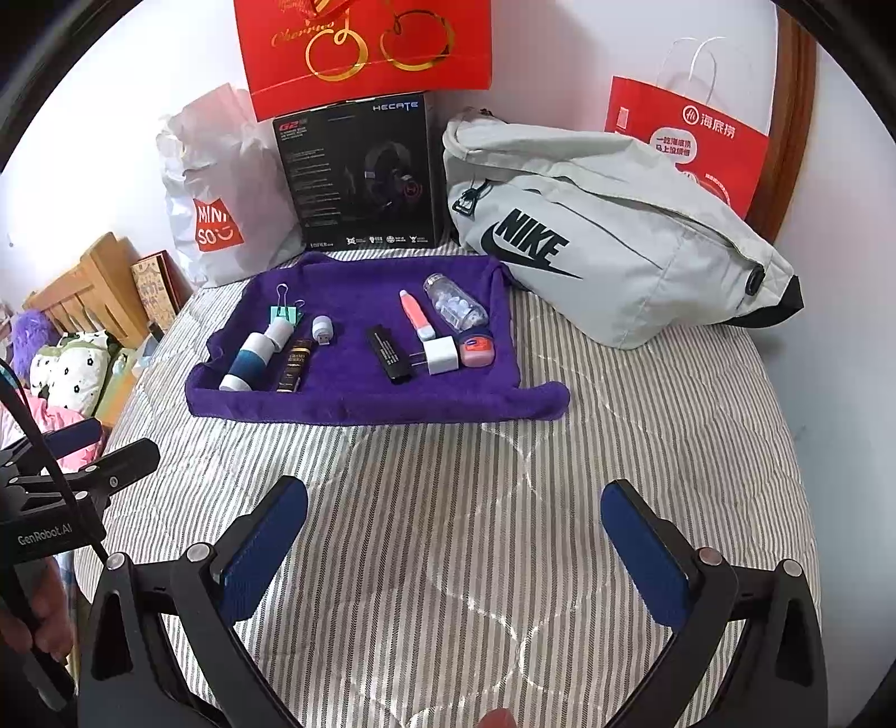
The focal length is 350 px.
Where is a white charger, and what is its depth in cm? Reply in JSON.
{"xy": [441, 354], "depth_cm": 31.2}
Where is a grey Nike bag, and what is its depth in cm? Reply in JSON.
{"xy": [605, 241], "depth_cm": 28.0}
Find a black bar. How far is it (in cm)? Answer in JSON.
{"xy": [388, 354], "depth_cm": 33.1}
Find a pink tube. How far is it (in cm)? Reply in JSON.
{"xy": [415, 314], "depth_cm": 36.5}
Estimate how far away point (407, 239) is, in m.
0.465
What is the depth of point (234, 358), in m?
0.343
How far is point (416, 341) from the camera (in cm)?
35.6
